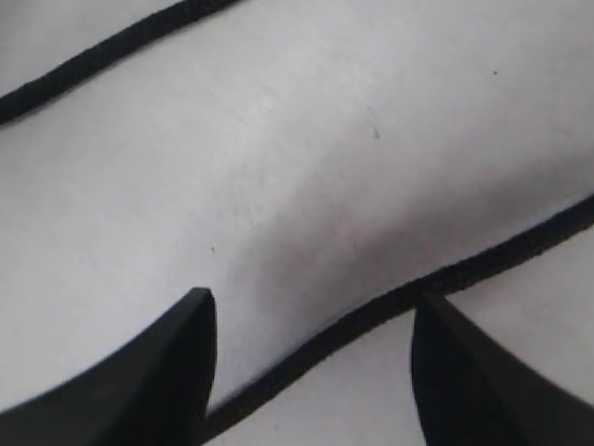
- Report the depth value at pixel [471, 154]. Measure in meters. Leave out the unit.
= 0.150
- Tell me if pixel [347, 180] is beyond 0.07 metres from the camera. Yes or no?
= Yes
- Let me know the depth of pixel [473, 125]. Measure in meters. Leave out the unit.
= 0.150
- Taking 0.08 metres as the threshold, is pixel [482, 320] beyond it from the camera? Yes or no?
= Yes
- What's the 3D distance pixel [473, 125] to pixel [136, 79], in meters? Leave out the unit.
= 0.103
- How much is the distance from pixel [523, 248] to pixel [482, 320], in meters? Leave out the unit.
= 0.024
